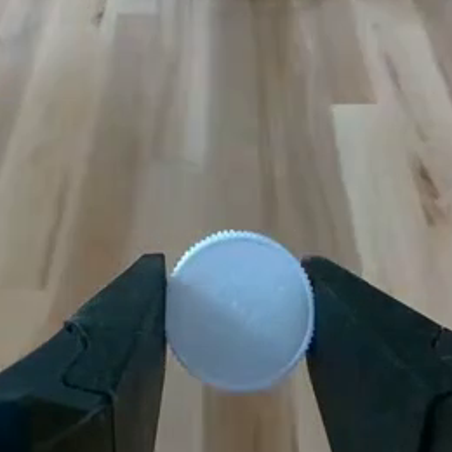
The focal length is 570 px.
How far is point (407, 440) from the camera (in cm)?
6.5
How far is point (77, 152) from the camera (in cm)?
37.7
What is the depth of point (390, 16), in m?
0.47
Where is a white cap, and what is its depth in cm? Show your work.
Position in the image: (240, 312)
Endpoints: (234, 389), (245, 232)
Size in pixels = √((245 − 234)² + (389 − 232)²) = 157 px
True size ≈ 2.6 cm
Distance from the camera = focal length × true size ÷ size in pixels = 570 × 2.6 ÷ 157 = 9.4 cm
